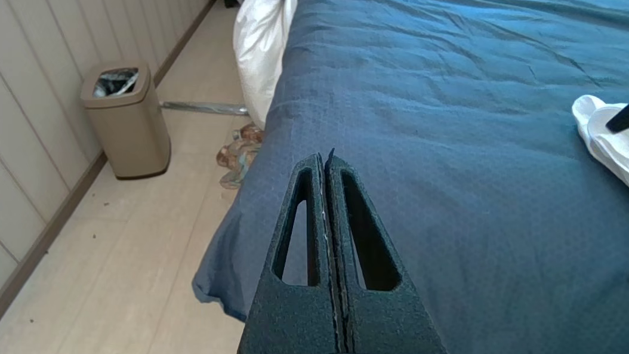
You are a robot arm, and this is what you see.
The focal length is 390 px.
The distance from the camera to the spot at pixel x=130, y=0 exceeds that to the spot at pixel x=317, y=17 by 56.3 cm.
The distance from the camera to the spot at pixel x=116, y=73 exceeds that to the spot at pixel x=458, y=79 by 51.6 cm.
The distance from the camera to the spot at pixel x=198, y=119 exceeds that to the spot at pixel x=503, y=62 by 72.7 cm.
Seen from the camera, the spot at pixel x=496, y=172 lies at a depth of 37.4 cm.
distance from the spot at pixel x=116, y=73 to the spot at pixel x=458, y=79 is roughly 88.1 cm
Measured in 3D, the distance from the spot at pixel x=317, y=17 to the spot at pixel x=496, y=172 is 37.8 cm.
